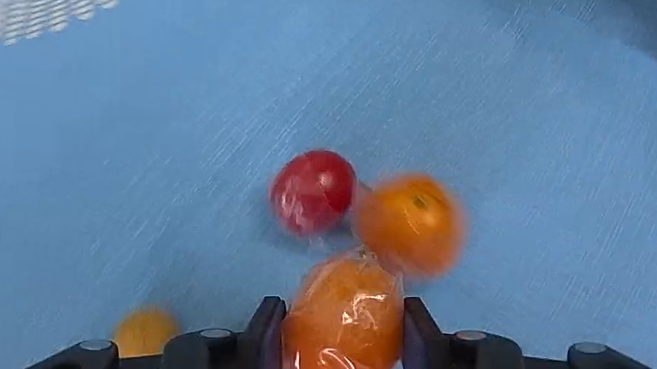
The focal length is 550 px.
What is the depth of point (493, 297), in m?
0.19
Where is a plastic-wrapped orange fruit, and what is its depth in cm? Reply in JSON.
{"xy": [343, 331], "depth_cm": 13.0}
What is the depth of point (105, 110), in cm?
23.7
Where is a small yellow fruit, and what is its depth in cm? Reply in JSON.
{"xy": [145, 331], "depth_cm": 17.8}
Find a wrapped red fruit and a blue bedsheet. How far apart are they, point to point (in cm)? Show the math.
Wrapped red fruit: pixel (313, 191), depth ≈ 18.8 cm
Blue bedsheet: pixel (544, 97), depth ≈ 21.7 cm
Difference in the image plane ≈ 10.2 cm
Depth difference = 21.7 − 18.8 = 2.9 cm
Distance = √(difference in the image plane² + depth difference²) = √(10.2² + 2.9²) = 10.6 cm
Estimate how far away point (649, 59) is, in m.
0.22
